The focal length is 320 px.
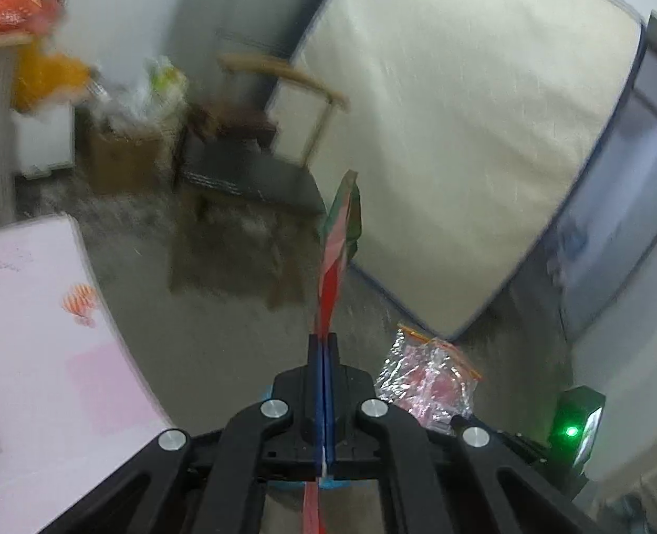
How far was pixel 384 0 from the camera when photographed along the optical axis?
110.5 centimetres

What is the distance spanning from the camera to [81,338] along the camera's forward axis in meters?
0.261

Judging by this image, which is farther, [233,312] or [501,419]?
[501,419]

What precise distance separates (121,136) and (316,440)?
4.503 feet

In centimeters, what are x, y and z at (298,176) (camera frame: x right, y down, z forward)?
(-9.6, -29.5, 101.3)

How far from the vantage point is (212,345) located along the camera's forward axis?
876 mm

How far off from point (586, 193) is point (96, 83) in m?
4.584

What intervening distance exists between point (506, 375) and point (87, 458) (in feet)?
5.656

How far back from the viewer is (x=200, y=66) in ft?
4.177

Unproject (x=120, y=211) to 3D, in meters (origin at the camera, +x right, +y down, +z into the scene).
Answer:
(-0.848, -0.226, 1.100)

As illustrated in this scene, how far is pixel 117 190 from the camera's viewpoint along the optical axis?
1.151 metres

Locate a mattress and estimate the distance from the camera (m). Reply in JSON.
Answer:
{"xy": [464, 135], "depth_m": 1.121}

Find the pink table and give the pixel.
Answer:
(28, 335)

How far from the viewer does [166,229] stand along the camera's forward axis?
1152 mm

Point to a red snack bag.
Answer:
(336, 251)

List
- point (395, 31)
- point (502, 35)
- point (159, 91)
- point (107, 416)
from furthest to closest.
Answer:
1. point (159, 91)
2. point (395, 31)
3. point (502, 35)
4. point (107, 416)

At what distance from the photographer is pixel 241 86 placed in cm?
144.3

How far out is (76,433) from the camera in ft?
0.628

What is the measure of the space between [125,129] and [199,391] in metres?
1.053

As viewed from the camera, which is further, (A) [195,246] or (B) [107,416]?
(A) [195,246]

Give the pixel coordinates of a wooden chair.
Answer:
(259, 146)
